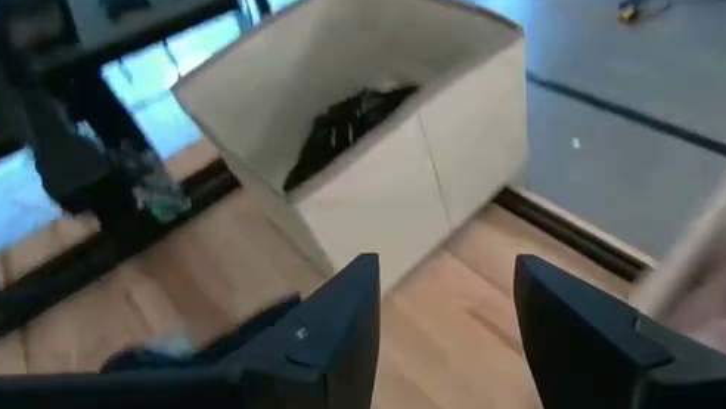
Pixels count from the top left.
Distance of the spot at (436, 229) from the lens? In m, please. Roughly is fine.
0.55m from the camera.
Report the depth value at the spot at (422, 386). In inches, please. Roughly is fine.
Close to 19in.
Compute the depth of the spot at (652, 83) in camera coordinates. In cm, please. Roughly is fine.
Roughly 212cm from the viewpoint.
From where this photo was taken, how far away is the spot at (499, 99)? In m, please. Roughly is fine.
It's roughly 0.49m from the lens.
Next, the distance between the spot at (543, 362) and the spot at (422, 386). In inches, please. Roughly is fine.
16in
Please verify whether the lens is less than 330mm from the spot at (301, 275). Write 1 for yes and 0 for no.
0
